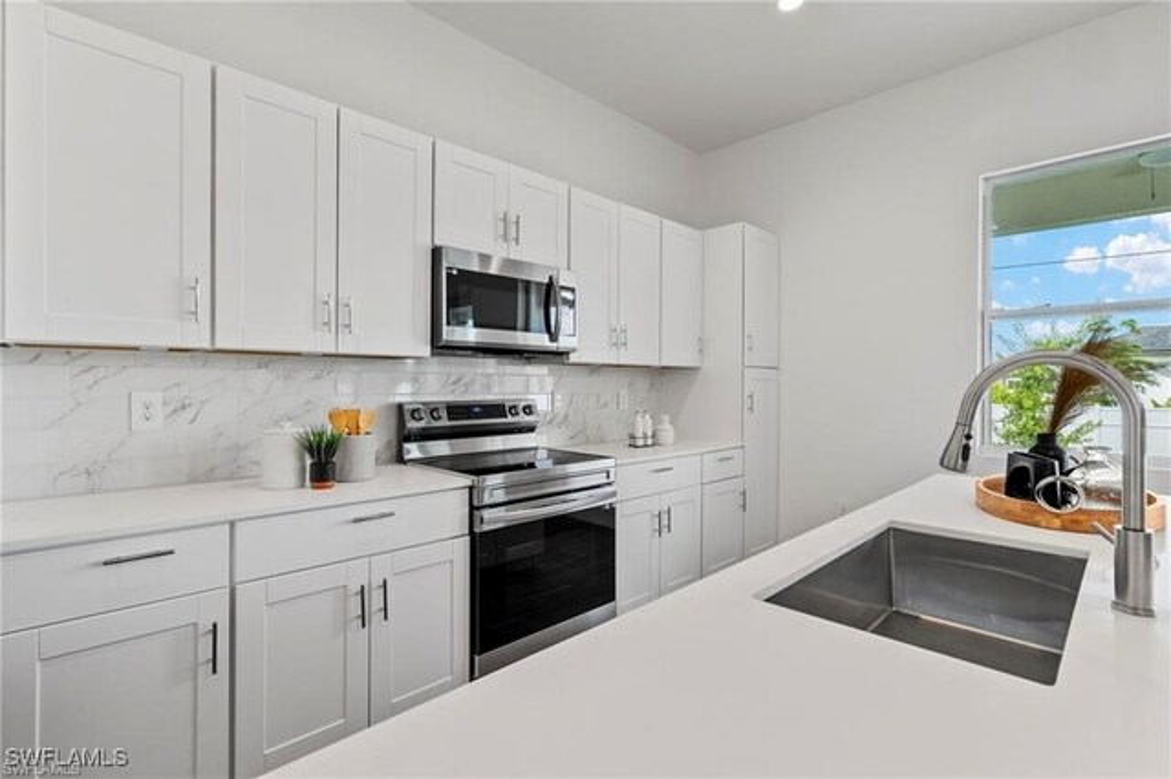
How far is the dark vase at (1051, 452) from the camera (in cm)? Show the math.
Endpoints: (1031, 446), (1067, 469)
Physical size ≈ 12.9 cm
Size in pixels = √((1067 − 1031)² + (469 − 446)²) = 43 px
Focal length ≈ 560 px
Depth = focal length × physical size / size in pixels = 560 × 12.9 / 43 = 168.0 cm
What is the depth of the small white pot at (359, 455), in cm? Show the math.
Endpoints: (356, 435), (356, 482)
Physical size ≈ 17.2 cm
Size in pixels = 482 − 435 = 47 px
Depth = focal length × physical size / size in pixels = 560 × 17.2 / 47 = 204.9 cm
